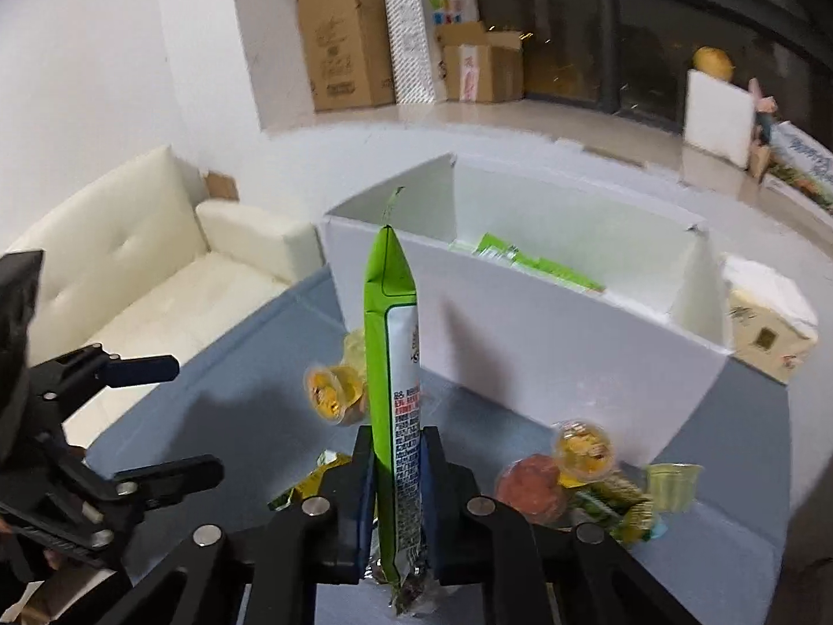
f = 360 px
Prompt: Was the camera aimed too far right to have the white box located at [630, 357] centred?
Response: No

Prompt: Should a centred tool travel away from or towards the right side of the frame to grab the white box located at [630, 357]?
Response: Towards

